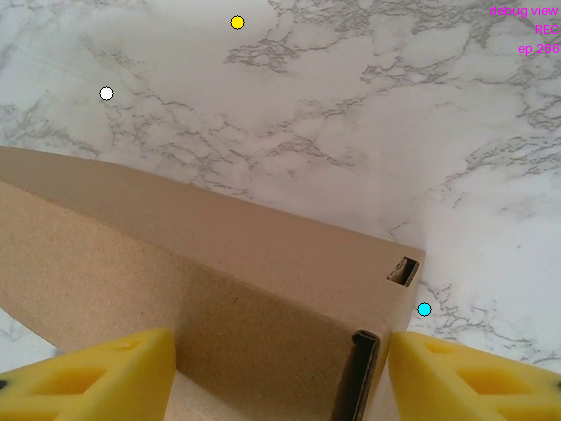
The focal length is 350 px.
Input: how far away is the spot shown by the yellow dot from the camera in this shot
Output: 28.1 centimeters
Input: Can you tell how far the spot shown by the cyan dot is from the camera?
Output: 21.2 centimeters
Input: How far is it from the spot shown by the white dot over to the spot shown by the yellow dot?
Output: 15.9 centimeters
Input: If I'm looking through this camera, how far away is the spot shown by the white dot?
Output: 34.6 centimeters
